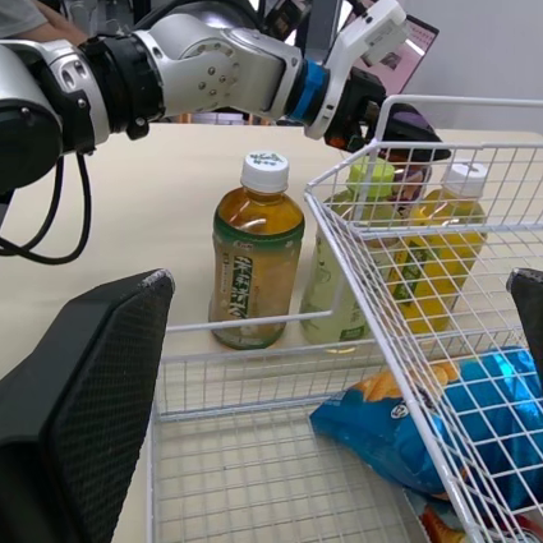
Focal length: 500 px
the white cap seen at (266, 169) physical width - 3 centimetres
the white cap seen at (266, 169) observed depth - 30 centimetres
the yellow bottle seen at (433, 267) range from camera - 35 centimetres
